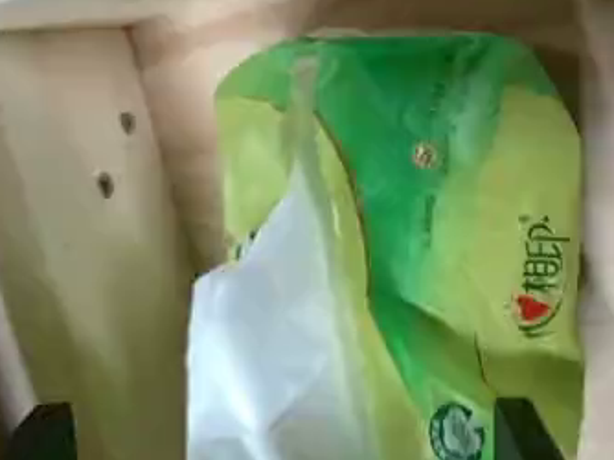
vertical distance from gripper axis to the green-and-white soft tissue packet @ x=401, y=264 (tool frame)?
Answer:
2.8cm up
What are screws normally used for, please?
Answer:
Fastening parts together
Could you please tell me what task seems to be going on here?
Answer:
A gripper seems to be reaching to pick up or put down a soft packet in a wooden box.
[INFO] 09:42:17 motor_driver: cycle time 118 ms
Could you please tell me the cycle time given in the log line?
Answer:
118 ms
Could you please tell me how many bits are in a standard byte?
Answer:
Eight bits
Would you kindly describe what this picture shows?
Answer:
A crinkled green, yellow-green and white plastic packet with Chinese characters and a red heart-like mark lies against pale wooden surfaces, with dark gripper tips at the bottom edge.
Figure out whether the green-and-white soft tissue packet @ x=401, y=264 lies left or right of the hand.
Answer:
right
